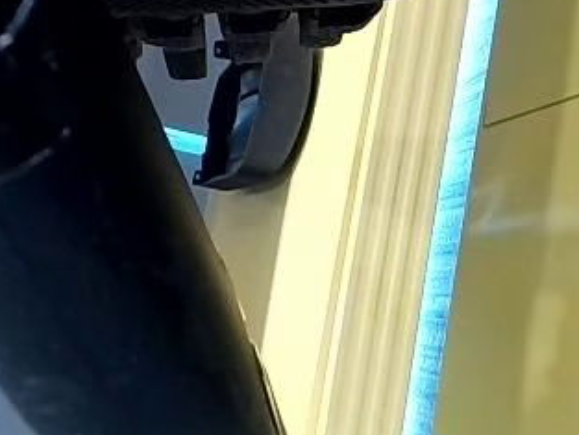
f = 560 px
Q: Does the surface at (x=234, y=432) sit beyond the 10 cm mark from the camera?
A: No.
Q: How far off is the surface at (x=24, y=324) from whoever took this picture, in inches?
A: Around 2.3 in.
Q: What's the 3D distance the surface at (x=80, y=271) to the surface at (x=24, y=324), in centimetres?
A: Around 0.9 cm.
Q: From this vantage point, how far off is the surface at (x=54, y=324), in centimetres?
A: Around 5.8 cm.
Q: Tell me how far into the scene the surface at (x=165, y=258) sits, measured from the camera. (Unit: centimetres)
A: Around 6.2 cm.
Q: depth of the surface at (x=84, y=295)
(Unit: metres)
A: Around 0.058 m.
